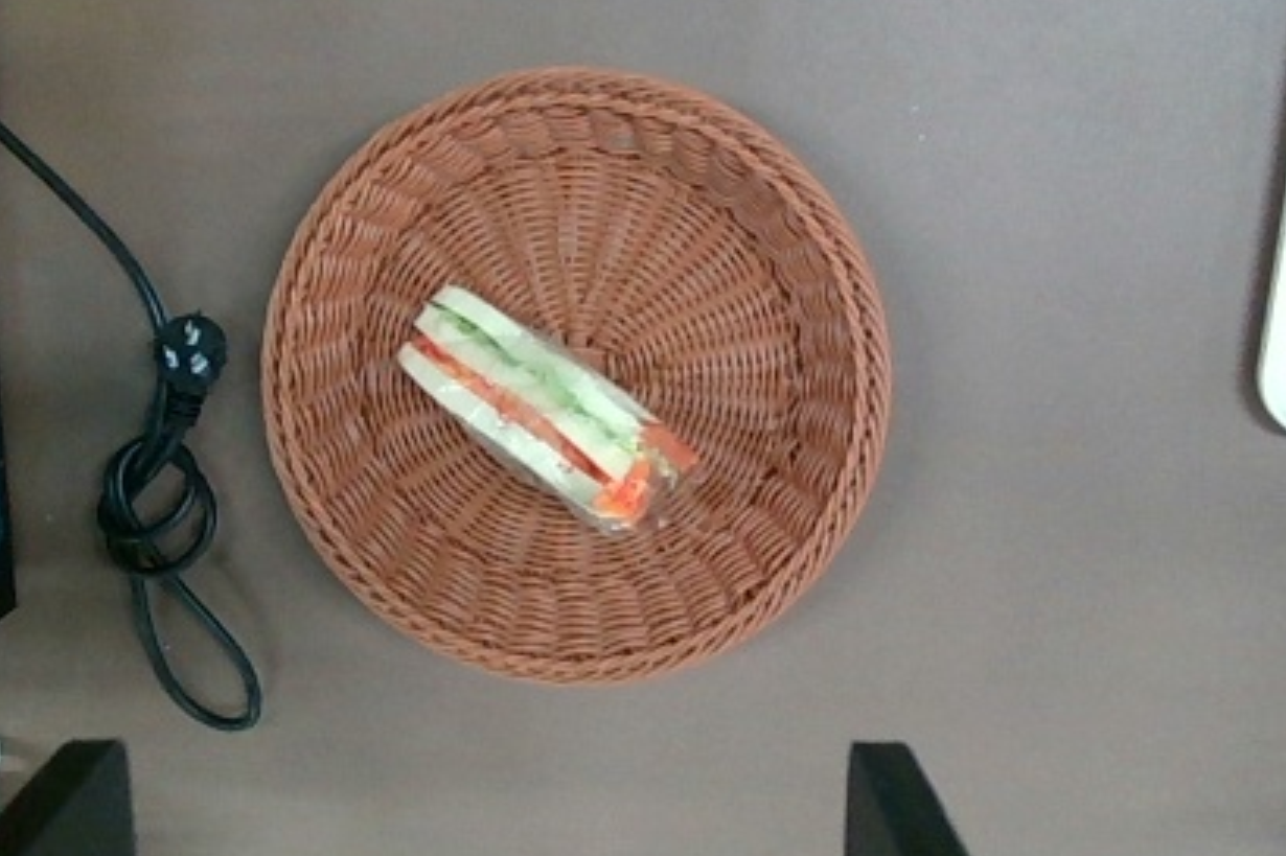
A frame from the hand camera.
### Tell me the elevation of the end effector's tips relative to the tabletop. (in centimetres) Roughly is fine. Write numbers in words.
Forty-six centimetres.

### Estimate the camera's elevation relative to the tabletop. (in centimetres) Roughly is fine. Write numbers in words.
Sixty-one centimetres.

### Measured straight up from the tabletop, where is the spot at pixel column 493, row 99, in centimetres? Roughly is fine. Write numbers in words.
Six centimetres.

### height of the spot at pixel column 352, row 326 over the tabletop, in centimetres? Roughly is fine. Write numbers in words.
Two centimetres.

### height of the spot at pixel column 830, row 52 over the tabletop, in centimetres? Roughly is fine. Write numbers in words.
Zero centimetres.

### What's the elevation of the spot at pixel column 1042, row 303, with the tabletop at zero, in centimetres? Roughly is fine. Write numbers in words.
Zero centimetres.

